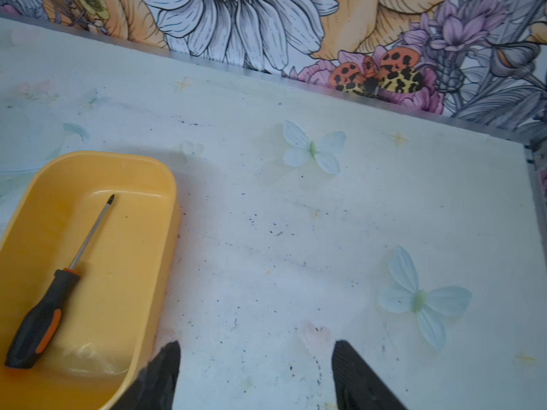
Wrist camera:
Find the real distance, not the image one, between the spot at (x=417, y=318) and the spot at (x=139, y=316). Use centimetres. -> 32.7 cm
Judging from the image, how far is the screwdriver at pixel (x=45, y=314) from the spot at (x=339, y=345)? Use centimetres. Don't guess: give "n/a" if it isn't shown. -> 30.1 cm
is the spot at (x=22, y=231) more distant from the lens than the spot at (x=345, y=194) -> no
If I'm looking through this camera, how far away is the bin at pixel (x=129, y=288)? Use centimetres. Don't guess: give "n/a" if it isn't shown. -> 26.9 cm
